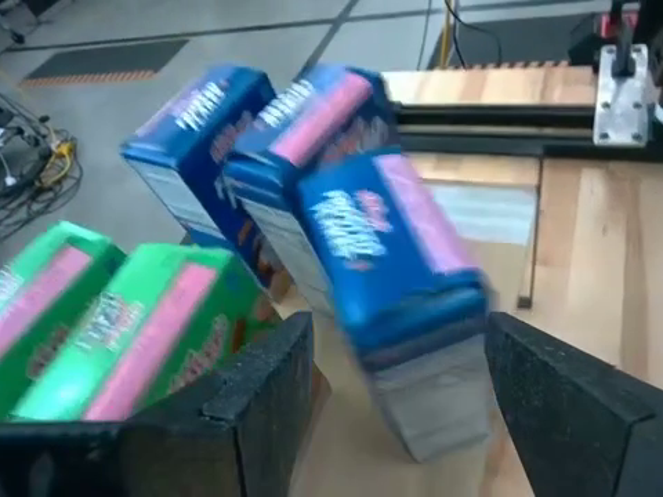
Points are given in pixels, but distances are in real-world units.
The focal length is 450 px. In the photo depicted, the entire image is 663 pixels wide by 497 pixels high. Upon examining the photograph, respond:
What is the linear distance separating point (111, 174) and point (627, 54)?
2.486 m

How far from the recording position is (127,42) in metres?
3.710

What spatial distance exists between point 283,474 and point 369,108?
152 millimetres

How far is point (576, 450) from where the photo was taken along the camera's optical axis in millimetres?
67

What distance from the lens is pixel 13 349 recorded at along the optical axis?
158 mm

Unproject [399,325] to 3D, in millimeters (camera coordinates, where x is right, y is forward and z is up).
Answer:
(18, 118, -20)

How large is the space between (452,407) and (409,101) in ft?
1.786

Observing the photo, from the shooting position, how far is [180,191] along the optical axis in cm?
22.0

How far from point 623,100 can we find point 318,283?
45.3 centimetres

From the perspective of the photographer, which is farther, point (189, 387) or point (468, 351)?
point (468, 351)

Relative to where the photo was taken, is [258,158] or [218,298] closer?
[218,298]

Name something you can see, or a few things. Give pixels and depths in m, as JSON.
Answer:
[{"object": "blue box", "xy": [390, 282], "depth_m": 0.121}]

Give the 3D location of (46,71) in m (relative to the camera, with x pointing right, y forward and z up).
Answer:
(-2.313, 3.773, 1.443)

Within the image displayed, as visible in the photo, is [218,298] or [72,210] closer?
[218,298]

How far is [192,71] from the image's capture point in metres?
3.023

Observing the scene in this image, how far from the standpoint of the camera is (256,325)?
0.172 metres

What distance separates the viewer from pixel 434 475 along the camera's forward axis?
0.200 m

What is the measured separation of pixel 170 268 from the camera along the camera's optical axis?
0.154m
